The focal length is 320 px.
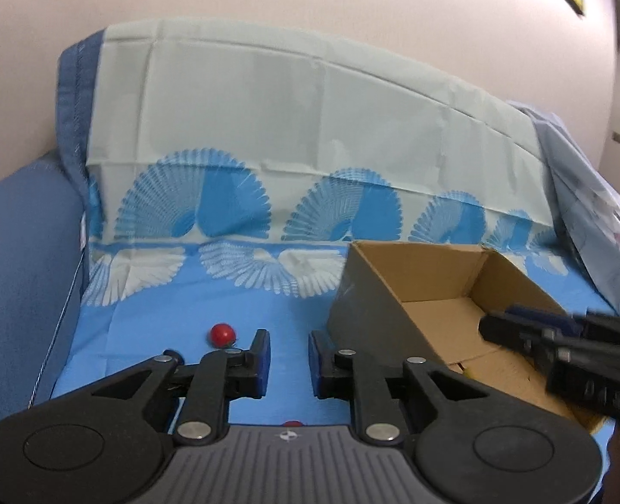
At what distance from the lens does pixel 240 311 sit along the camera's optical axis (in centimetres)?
43.8

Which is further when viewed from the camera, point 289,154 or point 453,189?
point 453,189

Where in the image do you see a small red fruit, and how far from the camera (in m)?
(222,334), 0.371 m

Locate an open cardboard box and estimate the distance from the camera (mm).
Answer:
(425, 291), 494 mm

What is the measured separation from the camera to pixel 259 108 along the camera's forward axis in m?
0.512

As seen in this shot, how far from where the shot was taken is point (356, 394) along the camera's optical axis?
7.7cm

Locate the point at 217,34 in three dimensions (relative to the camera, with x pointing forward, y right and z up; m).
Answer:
(0.447, -0.153, 0.379)

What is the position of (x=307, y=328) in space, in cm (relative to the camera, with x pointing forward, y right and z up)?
(44.0, -0.3, -10.7)

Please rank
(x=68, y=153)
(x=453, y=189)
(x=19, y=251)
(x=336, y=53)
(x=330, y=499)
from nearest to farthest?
(x=330, y=499) < (x=19, y=251) < (x=68, y=153) < (x=336, y=53) < (x=453, y=189)

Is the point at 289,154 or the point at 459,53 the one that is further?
the point at 459,53

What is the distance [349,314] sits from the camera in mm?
393

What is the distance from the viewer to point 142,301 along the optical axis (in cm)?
40.5

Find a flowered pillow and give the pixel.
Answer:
(597, 213)

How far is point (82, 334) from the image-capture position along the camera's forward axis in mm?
331

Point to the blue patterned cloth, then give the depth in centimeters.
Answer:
(196, 312), 41.6 centimeters

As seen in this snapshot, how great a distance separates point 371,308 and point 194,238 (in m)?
0.344

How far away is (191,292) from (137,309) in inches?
3.53

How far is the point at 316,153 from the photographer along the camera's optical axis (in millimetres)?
574

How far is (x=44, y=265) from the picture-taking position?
0.270 metres

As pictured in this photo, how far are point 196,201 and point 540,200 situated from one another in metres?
1.059

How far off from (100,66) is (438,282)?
0.673 metres
